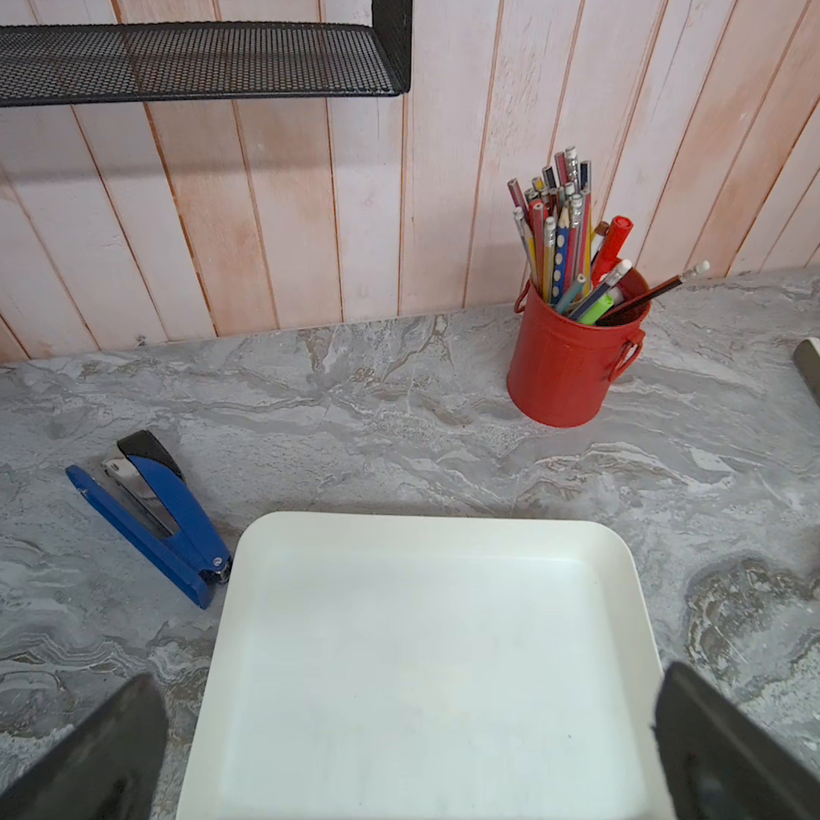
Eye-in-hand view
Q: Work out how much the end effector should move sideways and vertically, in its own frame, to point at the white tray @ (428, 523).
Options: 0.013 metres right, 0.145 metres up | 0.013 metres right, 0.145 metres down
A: 0.013 metres right, 0.145 metres down
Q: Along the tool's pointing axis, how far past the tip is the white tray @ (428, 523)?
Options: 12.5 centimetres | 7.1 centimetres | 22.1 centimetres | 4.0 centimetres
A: 22.1 centimetres
